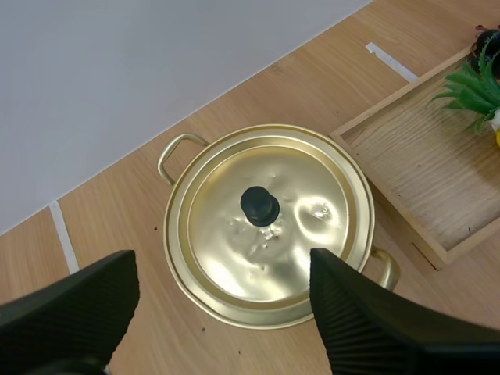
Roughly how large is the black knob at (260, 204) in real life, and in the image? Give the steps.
Actual size ≈ 2.5 cm
Opposite edges: (247, 218), (271, 194)
Size in the image = √((271 − 247)² + (218 − 194)²) = 34 px
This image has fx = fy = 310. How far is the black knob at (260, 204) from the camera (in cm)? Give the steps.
Depth = focal length × actual size ÷ size in the image = 310 × 2.5 ÷ 34 = 22.8 cm
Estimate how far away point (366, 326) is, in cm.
6.8
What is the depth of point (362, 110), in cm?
34.8
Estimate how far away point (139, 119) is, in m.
0.36
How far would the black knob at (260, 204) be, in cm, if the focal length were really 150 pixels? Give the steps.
Depth = focal length × actual size ÷ size in the image = 150 × 2.5 ÷ 34 = 11.0 cm
